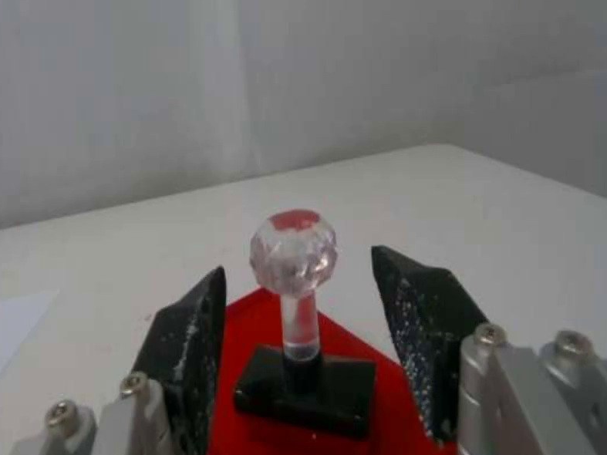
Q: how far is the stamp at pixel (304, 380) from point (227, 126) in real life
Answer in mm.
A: 355
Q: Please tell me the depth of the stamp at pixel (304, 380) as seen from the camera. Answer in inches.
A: 5
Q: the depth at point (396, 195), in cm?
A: 36
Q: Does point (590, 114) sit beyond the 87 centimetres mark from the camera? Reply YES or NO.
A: NO
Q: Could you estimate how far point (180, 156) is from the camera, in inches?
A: 18
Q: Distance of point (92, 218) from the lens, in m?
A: 0.39
